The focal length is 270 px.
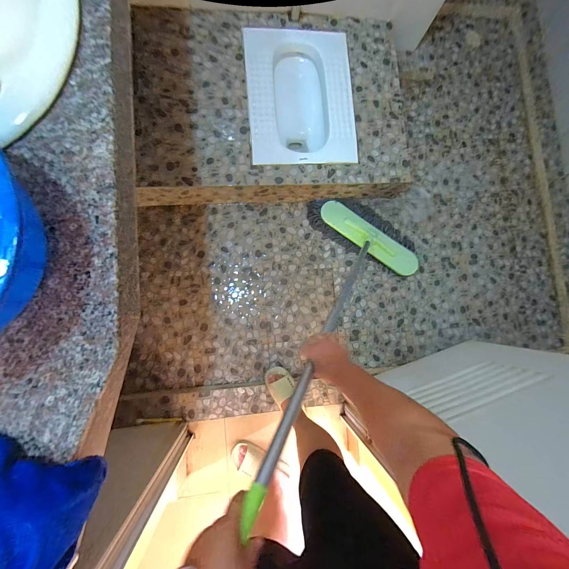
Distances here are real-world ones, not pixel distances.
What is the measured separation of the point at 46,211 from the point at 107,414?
315mm

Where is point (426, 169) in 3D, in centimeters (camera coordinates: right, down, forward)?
(64.9, -52.4, 123.8)

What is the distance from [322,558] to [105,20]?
938 millimetres

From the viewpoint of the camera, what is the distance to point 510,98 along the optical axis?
4.229 ft

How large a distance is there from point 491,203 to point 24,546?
171.6cm

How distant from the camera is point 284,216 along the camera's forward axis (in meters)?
1.14

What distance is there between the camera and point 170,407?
97.6 cm

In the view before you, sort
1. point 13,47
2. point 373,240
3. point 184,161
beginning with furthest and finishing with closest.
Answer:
point 373,240 → point 184,161 → point 13,47

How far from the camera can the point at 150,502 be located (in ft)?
2.04

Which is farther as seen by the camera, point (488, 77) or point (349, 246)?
point (488, 77)

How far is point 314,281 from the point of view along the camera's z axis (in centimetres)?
114.4

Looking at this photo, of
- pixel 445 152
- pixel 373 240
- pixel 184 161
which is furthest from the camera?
pixel 445 152

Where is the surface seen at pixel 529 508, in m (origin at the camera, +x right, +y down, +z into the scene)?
(0.204, 0.186, 0.227)

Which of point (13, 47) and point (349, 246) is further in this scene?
point (349, 246)

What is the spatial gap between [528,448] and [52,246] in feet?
3.03

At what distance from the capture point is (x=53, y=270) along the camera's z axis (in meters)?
0.36

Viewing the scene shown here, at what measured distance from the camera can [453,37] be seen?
1.28 metres

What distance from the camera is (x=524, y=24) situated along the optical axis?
4.273 ft

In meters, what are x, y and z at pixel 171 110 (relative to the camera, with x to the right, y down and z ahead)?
(-0.398, -0.612, 0.954)

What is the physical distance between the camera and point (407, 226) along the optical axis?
1214mm

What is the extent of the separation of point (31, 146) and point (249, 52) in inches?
37.56

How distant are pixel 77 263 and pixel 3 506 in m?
0.28
